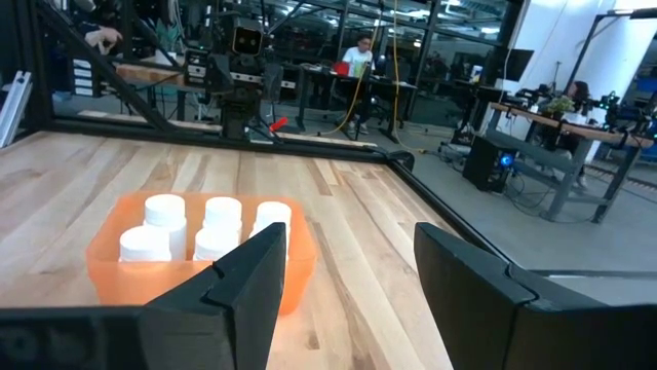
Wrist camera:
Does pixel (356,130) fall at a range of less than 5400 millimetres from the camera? Yes
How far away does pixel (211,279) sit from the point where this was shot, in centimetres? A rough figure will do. Maybe 7 centimetres.
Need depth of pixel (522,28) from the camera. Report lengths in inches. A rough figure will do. Estimated at 140 inches.
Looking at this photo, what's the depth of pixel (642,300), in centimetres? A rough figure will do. That's 209 centimetres.
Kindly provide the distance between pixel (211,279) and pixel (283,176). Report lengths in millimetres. ~575 millimetres
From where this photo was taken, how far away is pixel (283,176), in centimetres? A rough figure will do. Looks like 64 centimetres.
